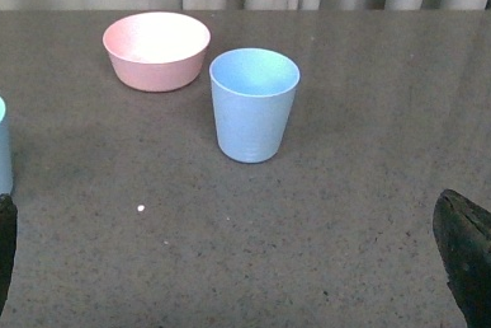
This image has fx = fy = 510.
Quick sanity check: is the cup at (255, 80) closer than 20 inches to the end effector tips?

yes

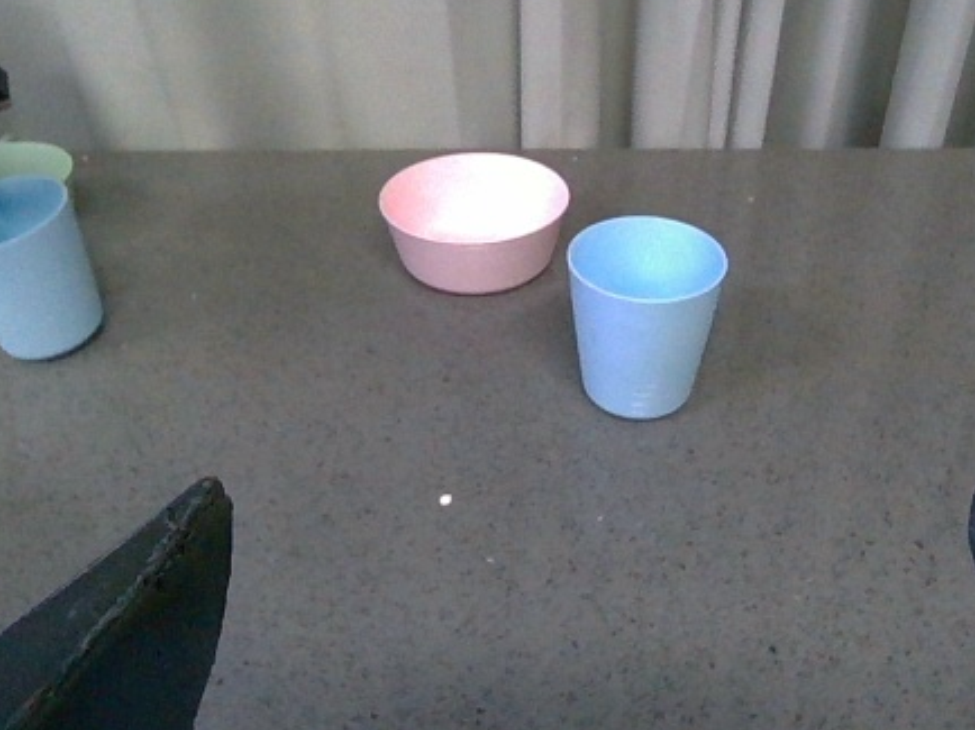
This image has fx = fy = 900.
Quick sanity check: is the cup at (645, 275) closer than 7 inches to the end effector tips?

no

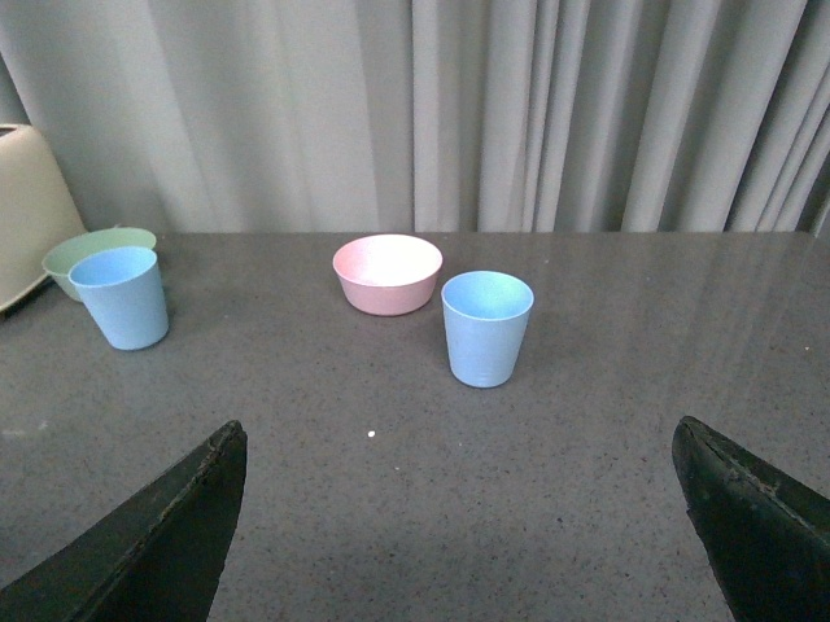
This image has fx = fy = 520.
Quick sanity check: is the cup at (488, 305) closer than 9 inches to the end effector tips?

no

